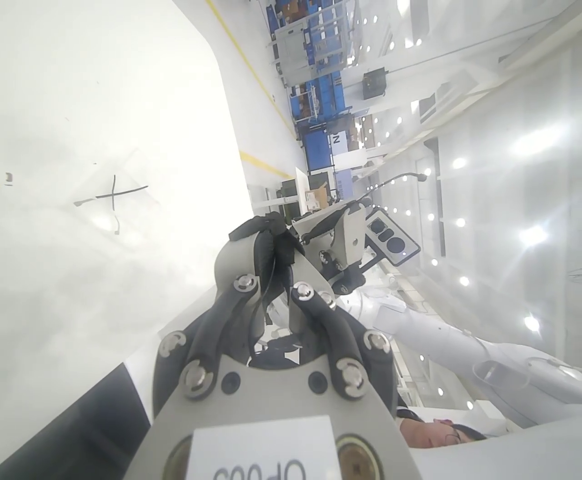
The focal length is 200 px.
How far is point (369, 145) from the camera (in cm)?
612.4
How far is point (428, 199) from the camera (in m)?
5.290
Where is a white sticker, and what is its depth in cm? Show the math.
Pixel: (293, 449)
Endpoints: (191, 447), (335, 447)
Size in the image = 335 - 191 = 144 px
True size ~ 3.3 cm
Depth = focal length * true size / size in the image = 200 * 3.3 / 144 = 4.6 cm
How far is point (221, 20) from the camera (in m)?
2.243
